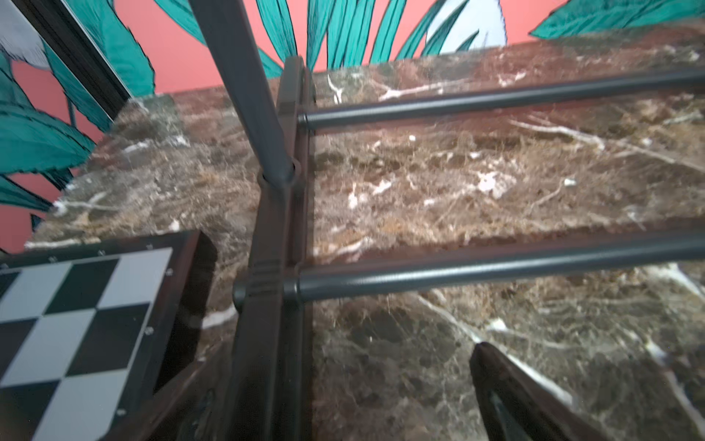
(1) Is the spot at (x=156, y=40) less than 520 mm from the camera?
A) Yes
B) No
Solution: A) Yes
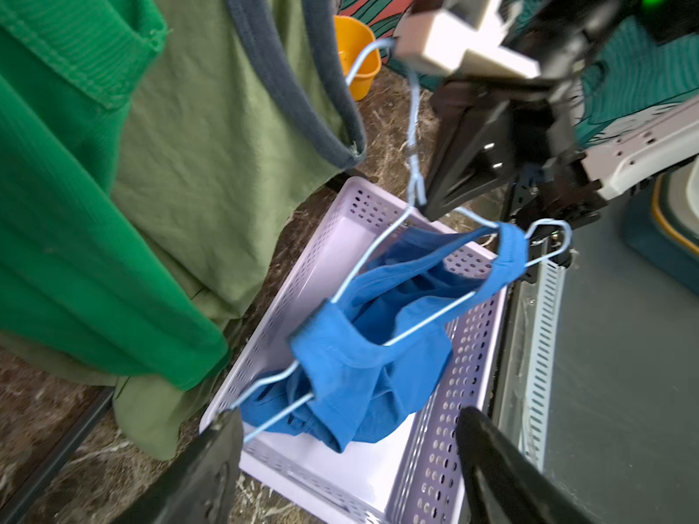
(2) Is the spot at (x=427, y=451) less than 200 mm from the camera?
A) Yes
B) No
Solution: B) No
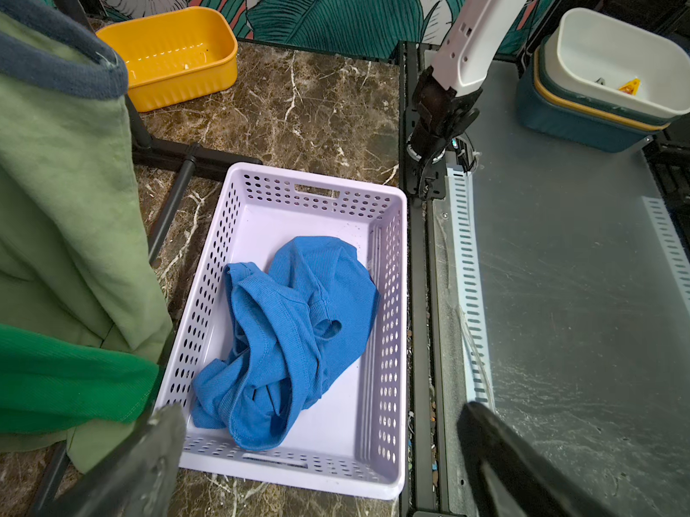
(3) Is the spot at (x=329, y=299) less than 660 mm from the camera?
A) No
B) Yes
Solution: B) Yes
